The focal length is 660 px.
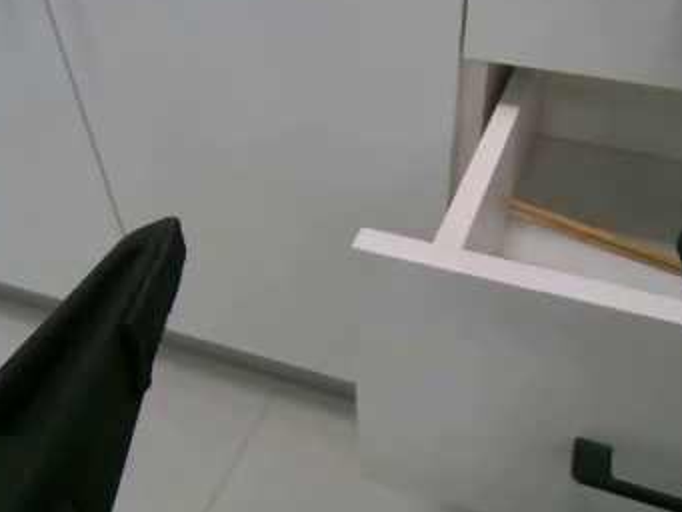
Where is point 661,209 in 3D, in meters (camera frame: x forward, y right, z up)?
(0.610, 0.308, 0.045)

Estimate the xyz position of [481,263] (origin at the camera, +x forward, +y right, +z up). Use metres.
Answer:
(0.321, 0.070, -0.004)

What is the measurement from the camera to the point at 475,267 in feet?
1.044

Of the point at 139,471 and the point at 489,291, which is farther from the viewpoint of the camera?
the point at 139,471

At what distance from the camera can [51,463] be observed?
7.8 centimetres

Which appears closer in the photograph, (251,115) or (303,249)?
(251,115)

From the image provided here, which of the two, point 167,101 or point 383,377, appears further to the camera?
point 167,101

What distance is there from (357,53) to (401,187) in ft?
0.398

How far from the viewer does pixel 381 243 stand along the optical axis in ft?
1.095

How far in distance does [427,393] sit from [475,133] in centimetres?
24.4

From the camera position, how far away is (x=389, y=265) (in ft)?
1.090

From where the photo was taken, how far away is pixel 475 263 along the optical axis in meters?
0.321

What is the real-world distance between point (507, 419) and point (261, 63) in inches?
14.08

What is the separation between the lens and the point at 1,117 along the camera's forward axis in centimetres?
72.1

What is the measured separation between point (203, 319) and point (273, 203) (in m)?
0.219

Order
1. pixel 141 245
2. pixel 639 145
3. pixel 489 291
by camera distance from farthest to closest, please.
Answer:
1. pixel 639 145
2. pixel 489 291
3. pixel 141 245

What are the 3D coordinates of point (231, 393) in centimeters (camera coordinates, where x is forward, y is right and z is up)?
(88.4, -14.4, -18.4)

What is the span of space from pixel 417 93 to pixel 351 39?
2.59 inches

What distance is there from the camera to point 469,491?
16.74 inches

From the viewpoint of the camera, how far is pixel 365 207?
0.607 metres

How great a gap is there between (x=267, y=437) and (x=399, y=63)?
514 mm

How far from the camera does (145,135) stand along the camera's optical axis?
2.159ft

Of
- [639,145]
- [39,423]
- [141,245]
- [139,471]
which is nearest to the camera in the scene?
[39,423]
